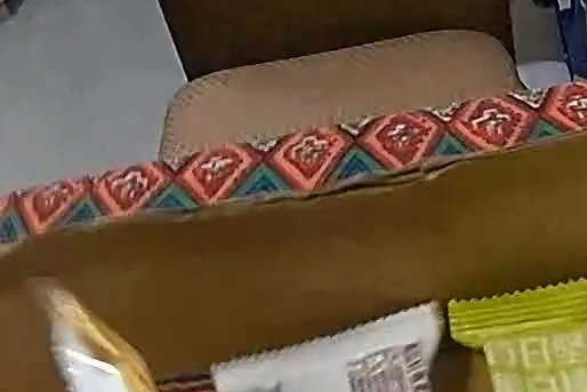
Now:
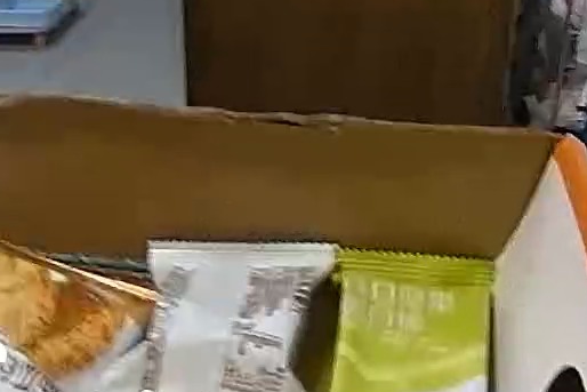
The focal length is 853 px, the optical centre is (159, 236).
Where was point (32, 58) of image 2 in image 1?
[3, 29]
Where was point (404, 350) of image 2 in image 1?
out of view
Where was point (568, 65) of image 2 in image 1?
out of view
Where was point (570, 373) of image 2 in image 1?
out of view
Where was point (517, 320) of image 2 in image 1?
out of view
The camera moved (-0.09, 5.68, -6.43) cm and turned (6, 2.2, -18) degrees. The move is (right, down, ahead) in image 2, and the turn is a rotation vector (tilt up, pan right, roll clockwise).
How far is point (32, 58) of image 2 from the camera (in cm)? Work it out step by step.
In image 1: (3, 29)
Lens distortion: too large to triangulate
Depth ≈ 252.6 cm
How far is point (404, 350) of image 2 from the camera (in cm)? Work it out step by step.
In image 1: out of view, so can't triangulate
Depth ≈ 23.3 cm
